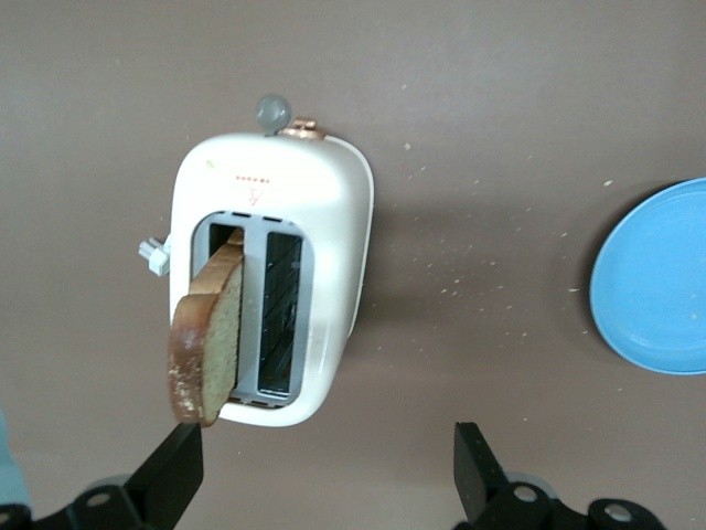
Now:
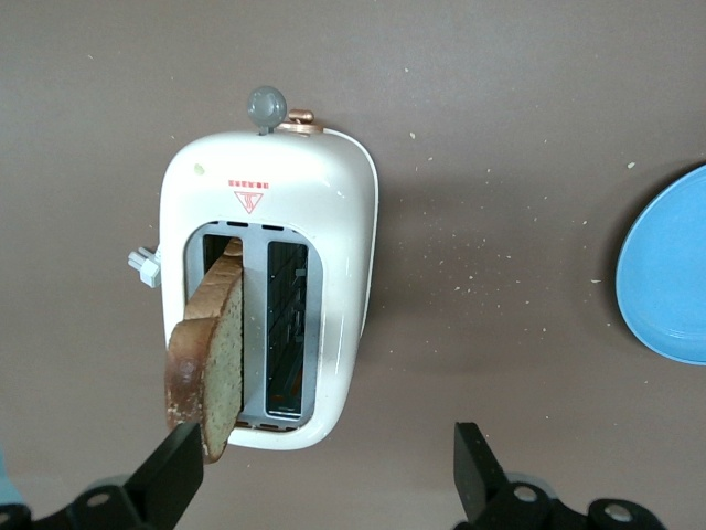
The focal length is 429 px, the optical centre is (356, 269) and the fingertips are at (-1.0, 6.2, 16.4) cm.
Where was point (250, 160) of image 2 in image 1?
[256, 158]
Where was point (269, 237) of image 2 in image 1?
[269, 228]
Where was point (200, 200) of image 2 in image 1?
[209, 191]
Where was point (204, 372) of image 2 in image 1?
[204, 340]
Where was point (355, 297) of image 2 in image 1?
[345, 287]
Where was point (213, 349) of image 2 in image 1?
[213, 321]
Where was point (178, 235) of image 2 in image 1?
[187, 223]
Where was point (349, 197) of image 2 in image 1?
[344, 195]
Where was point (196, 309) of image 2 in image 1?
[200, 286]
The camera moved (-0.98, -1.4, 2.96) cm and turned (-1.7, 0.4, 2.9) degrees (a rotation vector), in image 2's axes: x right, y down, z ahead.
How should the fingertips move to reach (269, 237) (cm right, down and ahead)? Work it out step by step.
Same point in image 1: (269, 228)
Lens distortion: small
Corrected for the turn = (269, 228) rotated by (1.7, -0.4, -2.9) degrees = (263, 220)
Shift in y = 220 - 237 = -17 px
Pixels from centre = 220 - 269 = -49 px
Depth = (focal length · move down - pixels from centre · move ahead) / shift = (429 · (-1.4) - (-49) · 2.96) / (-17) = (-600.6 - (-145.04)) / (-17) = -455.56 / (-17) = 26.8 cm
Right of the camera = (x - centre x) · depth / focal length = (269 - 356) · 26.8 / 429 = -5.4 cm
Down from the camera = (y - centre y) · depth / focal length = (237 - 269) · 26.8 / 429 = -2.0 cm
From the fingertips = (right, down, depth) - fingertips = (-5.4, -2.0, 26.8) - (-1.0, 6.2, 16.4) = (-4.4, -8.2, 10.4) cm
Between the fingers? no
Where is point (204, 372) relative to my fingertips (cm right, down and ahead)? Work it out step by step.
Same point in image 1: (204, 340)
Lens distortion: small
Corrected for the turn = (204, 340) rotated by (1.7, -0.4, -2.9) degrees = (205, 335)
Shift in y = 335 - 372 = -37 px
Pixels from centre = 335 - 269 = 66 px
Depth = (focal length · move down - pixels from centre · move ahead) / shift = (429 · (-1.4) - 66 · 2.96) / (-37) = (-600.6 - 195.36) / (-37) = -795.96 / (-37) = 21.5 cm
Right of the camera = (x - centre x) · depth / focal length = (204 - 356) · 21.5 / 429 = -7.6 cm
Down from the camera = (y - centre y) · depth / focal length = (372 - 269) · 21.5 / 429 = 5.2 cm
From the fingertips = (right, down, depth) - fingertips = (-7.6, 5.2, 21.5) - (-1.0, 6.2, 16.4) = (-6.6, -1.0, 5.1) cm
Between the fingers? no
